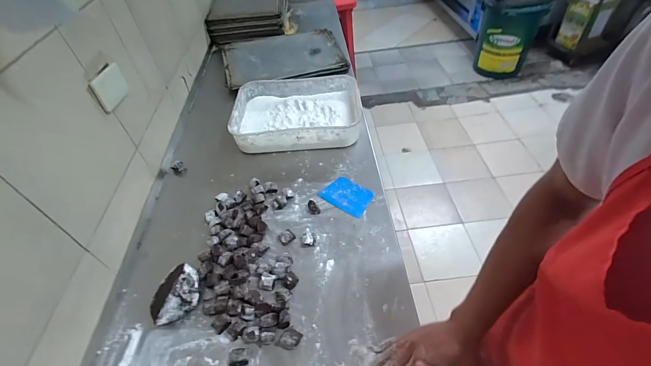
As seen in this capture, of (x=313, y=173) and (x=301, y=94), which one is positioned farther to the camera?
(x=301, y=94)

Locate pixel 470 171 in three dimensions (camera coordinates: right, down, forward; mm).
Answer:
(876, -71, 1934)

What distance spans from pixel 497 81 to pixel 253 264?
2585mm

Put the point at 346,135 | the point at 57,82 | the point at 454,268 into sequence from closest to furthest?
1. the point at 57,82
2. the point at 346,135
3. the point at 454,268

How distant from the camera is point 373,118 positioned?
228.5 centimetres

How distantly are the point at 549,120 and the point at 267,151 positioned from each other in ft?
6.75

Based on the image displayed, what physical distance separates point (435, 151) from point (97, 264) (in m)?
1.87

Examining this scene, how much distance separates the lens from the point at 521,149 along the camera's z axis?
2.00 metres

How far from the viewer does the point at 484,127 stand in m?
2.19

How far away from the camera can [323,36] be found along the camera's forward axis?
1.36 m

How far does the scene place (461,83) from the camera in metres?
2.57

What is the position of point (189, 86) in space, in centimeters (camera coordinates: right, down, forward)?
(-50.6, -36.2, 119.2)

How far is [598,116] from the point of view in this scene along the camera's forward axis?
0.28 meters

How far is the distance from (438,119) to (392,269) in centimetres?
182.9

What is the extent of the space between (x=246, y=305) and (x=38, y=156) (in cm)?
44.2

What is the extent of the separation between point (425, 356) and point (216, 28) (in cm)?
151.0

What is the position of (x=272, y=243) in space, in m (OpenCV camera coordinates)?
(-0.120, 0.138, 0.727)

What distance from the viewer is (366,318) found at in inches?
24.06

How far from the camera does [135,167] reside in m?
0.80

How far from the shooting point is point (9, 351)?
50.4cm

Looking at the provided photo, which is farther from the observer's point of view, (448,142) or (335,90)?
(448,142)

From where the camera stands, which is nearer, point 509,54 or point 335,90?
point 335,90

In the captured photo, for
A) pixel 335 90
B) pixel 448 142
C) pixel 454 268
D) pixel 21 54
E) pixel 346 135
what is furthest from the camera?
pixel 448 142
